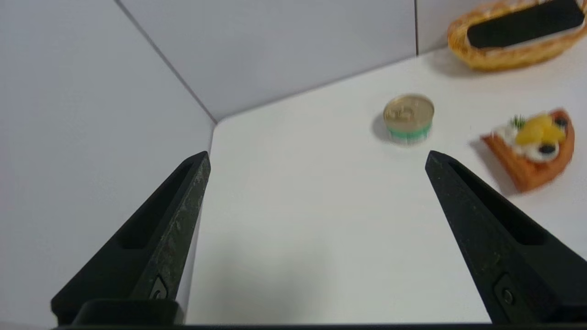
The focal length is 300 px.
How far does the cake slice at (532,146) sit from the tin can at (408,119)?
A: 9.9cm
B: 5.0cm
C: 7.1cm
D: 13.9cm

D: 13.9cm

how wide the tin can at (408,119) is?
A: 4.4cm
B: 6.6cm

B: 6.6cm

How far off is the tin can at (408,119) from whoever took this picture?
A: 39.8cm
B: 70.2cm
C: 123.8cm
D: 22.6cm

A: 39.8cm

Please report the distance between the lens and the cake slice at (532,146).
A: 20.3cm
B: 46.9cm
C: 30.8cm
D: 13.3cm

C: 30.8cm

